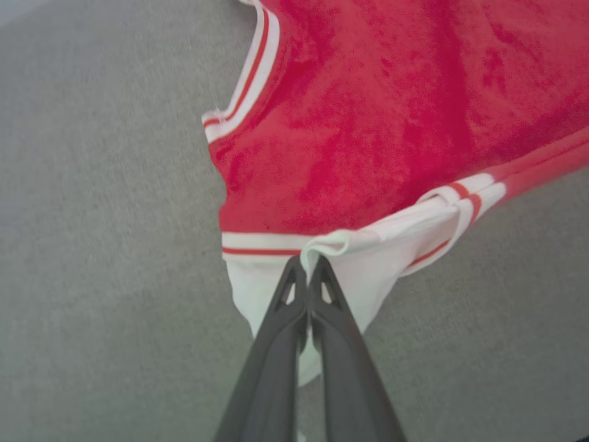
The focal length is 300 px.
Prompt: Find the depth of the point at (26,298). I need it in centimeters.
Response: 20.6 cm.

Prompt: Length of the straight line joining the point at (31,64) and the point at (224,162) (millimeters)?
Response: 222 mm.

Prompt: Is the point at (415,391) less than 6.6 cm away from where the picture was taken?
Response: No.

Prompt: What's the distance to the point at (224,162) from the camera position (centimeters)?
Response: 19.3 cm.

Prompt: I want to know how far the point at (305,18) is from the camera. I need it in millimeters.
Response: 208 mm.

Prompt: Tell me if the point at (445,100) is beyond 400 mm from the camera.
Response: No.

